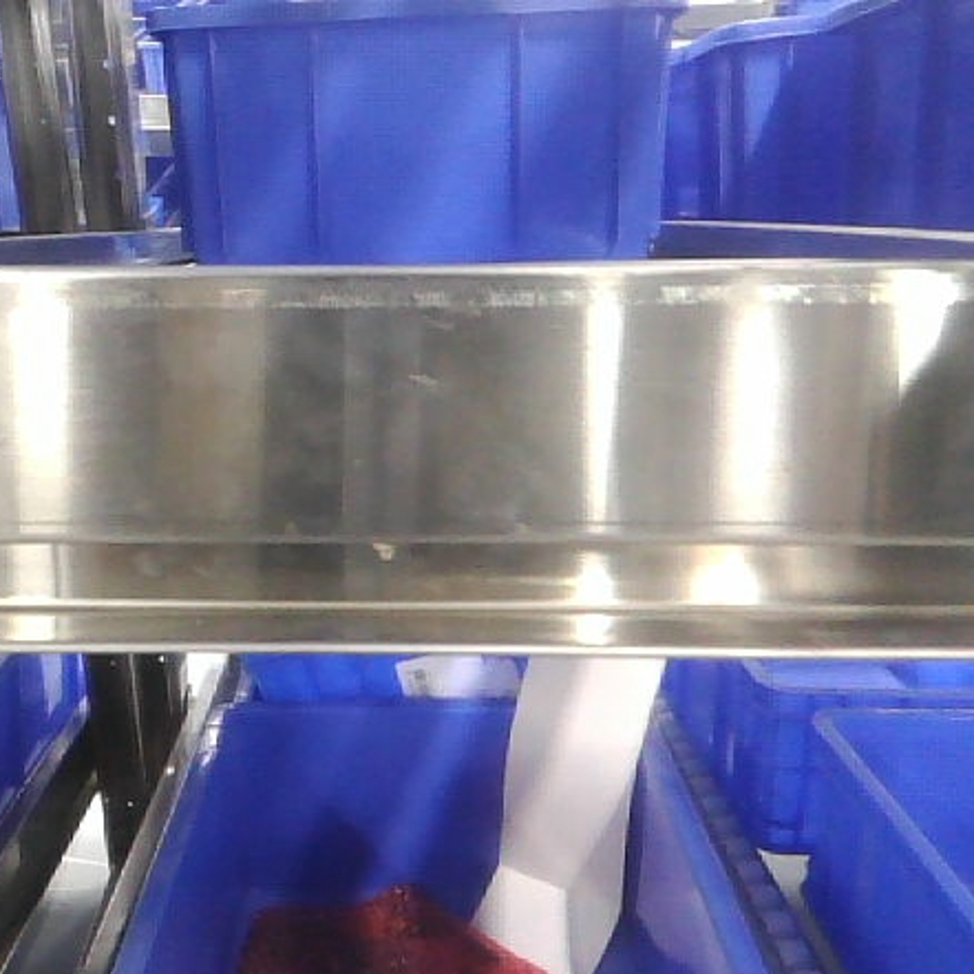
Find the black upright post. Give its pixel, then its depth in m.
(69, 76), 0.989 m
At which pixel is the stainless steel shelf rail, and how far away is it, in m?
(551, 456), 0.272 m
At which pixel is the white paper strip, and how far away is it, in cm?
(586, 718), 84.7 cm
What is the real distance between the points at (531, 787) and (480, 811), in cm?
5.5
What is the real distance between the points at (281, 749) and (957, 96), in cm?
66.0
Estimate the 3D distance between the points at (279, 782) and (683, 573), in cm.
65.1
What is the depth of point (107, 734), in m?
1.27
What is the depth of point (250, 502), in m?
0.28
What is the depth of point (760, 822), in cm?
99.1
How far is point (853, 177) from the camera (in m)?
0.78
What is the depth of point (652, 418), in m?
0.27
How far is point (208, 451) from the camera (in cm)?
27.6
